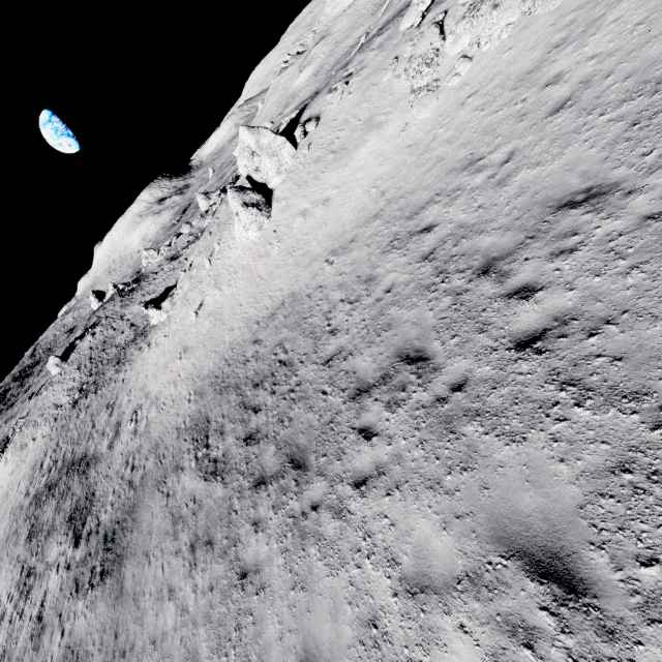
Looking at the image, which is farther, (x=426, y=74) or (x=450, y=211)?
(x=426, y=74)

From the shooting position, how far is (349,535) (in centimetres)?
633

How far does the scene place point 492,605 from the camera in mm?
3977

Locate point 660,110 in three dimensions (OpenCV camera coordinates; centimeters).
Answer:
(542, -364, 545)

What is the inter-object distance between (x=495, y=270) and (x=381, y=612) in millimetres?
6335

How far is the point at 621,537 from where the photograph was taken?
133 inches

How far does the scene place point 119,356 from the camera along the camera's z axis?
38406 mm

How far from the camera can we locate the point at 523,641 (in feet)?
11.8

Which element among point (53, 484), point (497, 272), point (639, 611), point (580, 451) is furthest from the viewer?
point (53, 484)

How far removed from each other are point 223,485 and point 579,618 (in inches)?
392

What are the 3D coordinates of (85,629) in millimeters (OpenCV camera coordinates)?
(-9214, 11192, 12414)

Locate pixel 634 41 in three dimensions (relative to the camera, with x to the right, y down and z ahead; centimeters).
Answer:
(597, -568, 650)

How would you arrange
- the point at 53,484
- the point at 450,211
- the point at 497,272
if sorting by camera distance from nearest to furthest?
1. the point at 497,272
2. the point at 450,211
3. the point at 53,484

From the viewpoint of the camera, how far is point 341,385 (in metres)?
9.00

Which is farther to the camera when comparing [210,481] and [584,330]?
[210,481]

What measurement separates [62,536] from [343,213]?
80.9ft

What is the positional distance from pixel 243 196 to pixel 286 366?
39.5ft

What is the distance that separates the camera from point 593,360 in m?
4.47

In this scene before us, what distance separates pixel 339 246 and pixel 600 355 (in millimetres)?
10266

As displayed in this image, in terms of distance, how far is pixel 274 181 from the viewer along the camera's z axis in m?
19.4

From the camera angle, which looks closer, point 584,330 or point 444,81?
point 584,330

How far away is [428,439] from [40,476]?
40.9 m

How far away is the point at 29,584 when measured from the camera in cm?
1914
